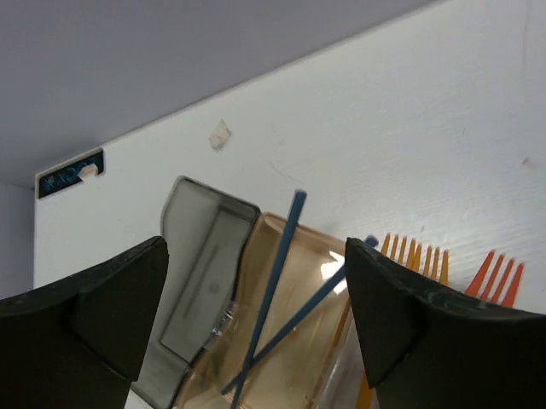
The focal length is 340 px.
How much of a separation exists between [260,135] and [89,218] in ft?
0.730

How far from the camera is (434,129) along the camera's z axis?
27.4 centimetres

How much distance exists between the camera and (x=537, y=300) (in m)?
0.222

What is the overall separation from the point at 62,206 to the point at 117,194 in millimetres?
84

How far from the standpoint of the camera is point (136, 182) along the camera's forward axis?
0.371m

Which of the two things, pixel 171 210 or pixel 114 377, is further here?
pixel 171 210

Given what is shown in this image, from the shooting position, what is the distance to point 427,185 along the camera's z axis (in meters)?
0.265

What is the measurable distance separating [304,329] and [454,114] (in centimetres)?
21.3

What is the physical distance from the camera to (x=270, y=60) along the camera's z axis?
33.2cm

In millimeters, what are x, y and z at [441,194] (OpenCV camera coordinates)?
(137, -10, 260)

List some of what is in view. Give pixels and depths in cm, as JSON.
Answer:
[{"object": "amber bin", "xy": [299, 341], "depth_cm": 27.0}, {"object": "smoky grey bin", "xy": [197, 281], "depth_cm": 31.4}]

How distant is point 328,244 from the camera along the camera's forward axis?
0.929 feet

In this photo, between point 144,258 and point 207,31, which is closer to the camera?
point 144,258

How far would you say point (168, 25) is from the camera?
10.91 inches

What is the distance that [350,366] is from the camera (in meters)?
0.223

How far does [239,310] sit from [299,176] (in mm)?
128

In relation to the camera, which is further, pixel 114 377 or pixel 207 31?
pixel 207 31

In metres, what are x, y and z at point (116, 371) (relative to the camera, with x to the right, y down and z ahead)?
(-0.046, 0.050, 0.101)
